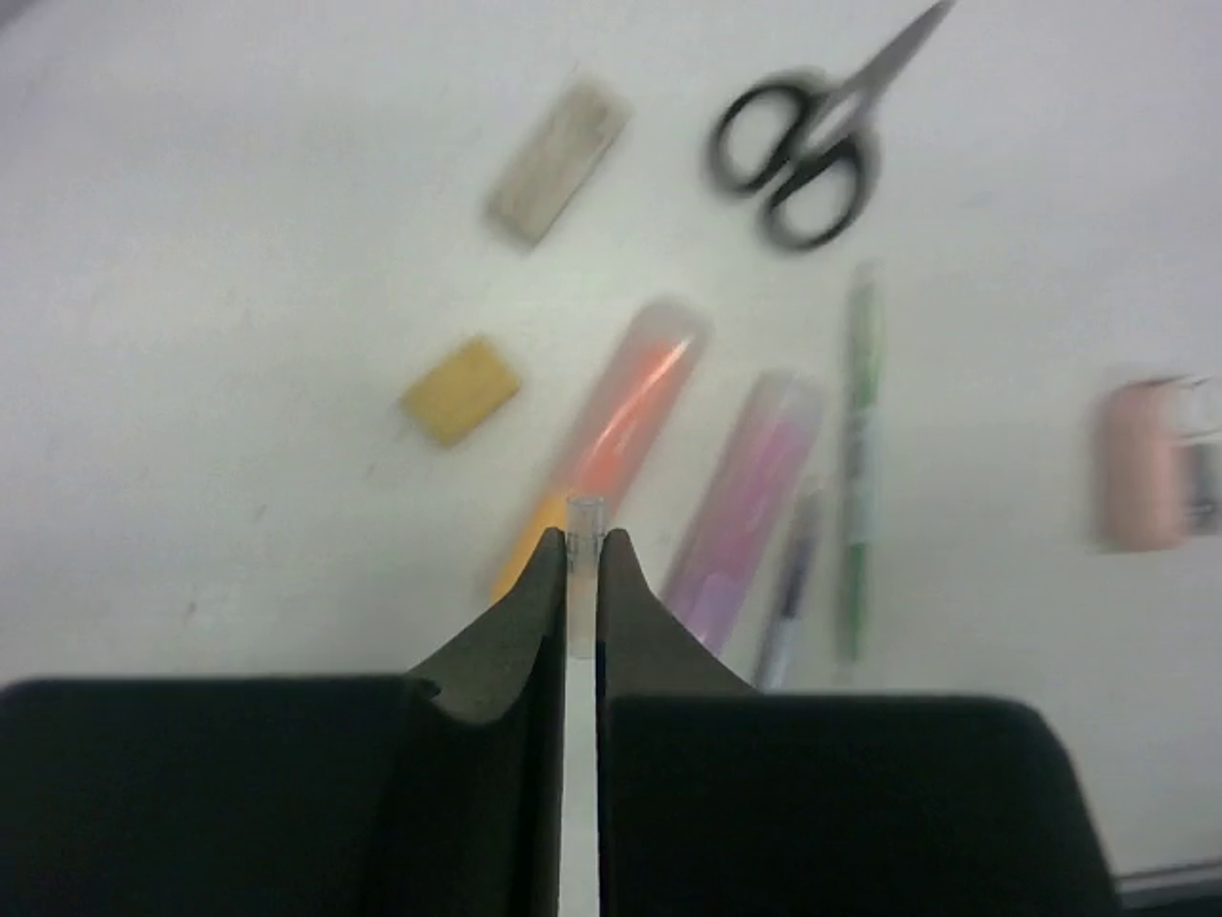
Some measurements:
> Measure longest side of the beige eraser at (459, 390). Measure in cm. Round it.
3 cm.
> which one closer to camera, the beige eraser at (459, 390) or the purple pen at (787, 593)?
The beige eraser.
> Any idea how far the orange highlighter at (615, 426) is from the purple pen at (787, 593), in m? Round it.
0.09 m.
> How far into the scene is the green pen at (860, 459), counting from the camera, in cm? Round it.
28 cm.
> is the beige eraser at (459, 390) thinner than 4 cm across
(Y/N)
Y.
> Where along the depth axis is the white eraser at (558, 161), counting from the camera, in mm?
244 mm.
